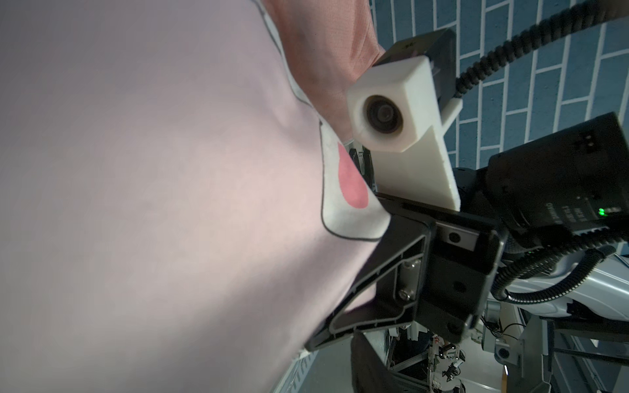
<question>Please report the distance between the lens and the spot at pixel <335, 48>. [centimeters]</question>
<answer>22.6 cm</answer>
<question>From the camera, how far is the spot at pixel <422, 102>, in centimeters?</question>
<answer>9.0 cm</answer>
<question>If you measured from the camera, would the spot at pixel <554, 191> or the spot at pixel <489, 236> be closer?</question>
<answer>The spot at pixel <489, 236></answer>
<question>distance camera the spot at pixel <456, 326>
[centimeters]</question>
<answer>12.9 cm</answer>
